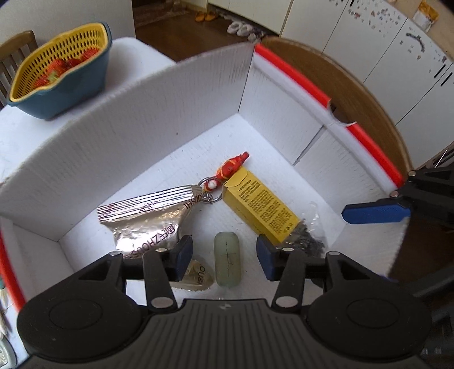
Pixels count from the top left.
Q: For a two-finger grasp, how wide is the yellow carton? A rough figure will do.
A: approx. 4 cm
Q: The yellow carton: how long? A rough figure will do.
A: approx. 8 cm
